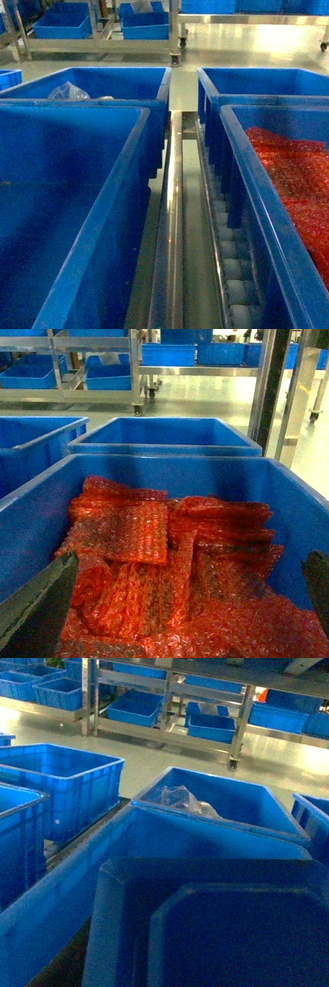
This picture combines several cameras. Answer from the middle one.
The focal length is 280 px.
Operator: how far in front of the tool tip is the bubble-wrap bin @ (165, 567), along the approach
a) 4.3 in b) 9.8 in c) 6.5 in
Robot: c)
